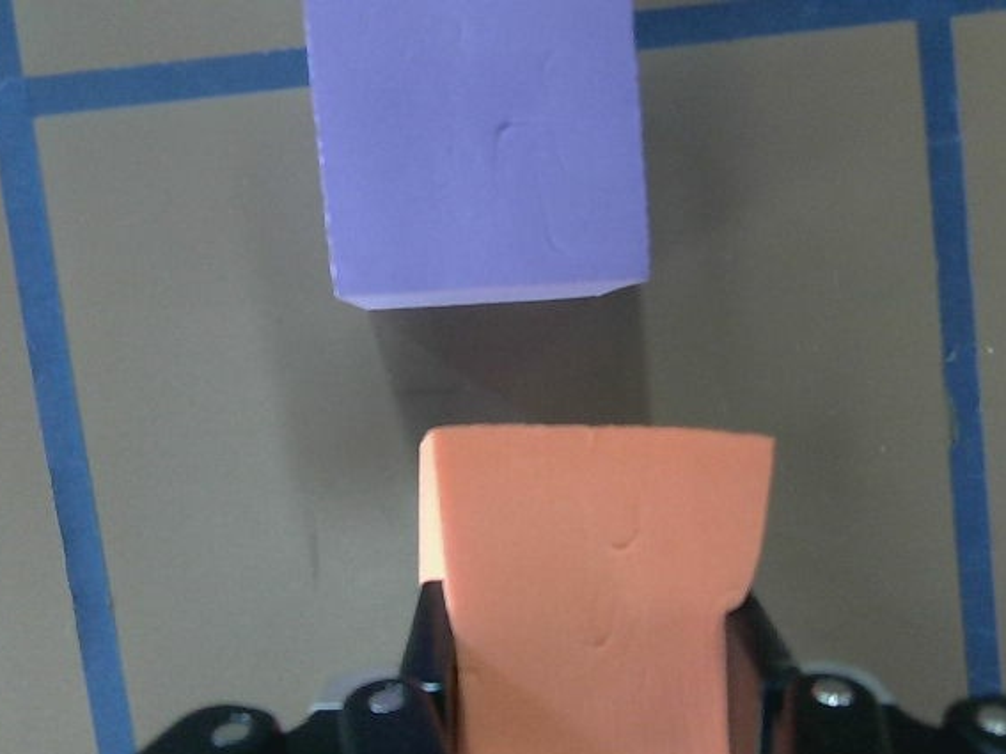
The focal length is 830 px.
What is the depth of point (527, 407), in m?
0.224
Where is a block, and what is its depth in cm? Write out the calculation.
Location: (479, 133)
Edges: (319, 155), (640, 138)
Apparent size = √((640 − 319)² + (155 − 138)²) = 321 px
Real size ≈ 6.1 cm
Depth = focal length × real size / apparent size = 830 × 6.1 / 321 = 15.8 cm
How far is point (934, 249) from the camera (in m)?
0.228
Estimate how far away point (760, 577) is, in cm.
23.3
